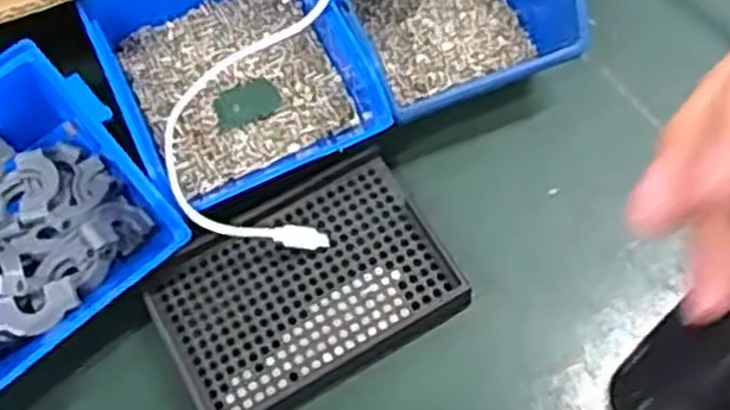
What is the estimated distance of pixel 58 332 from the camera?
0.405 metres

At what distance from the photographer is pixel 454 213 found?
0.437m

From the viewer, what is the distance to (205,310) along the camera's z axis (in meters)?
0.421

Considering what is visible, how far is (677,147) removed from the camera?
192 mm

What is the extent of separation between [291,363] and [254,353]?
1.8cm

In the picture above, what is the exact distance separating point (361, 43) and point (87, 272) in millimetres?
172

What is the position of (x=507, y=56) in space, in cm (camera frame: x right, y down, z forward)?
(7.7, -8.0, 47.4)

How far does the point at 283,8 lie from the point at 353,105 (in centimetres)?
7.0

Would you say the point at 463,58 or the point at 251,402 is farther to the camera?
the point at 463,58

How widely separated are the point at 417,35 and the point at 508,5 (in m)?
0.055

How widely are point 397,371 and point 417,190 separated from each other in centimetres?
9.1

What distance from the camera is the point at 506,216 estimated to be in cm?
43.3

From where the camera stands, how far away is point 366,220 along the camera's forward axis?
0.435m

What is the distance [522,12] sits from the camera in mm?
486

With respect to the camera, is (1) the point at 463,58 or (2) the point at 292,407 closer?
(2) the point at 292,407

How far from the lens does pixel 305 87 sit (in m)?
0.463

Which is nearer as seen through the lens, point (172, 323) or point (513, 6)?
point (172, 323)

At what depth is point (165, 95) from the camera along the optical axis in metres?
0.457

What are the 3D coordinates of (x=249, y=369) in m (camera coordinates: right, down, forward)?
(-0.053, 0.076, 0.409)

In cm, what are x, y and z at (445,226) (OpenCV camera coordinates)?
(4.0, 1.0, 43.5)

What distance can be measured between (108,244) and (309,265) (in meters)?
0.096
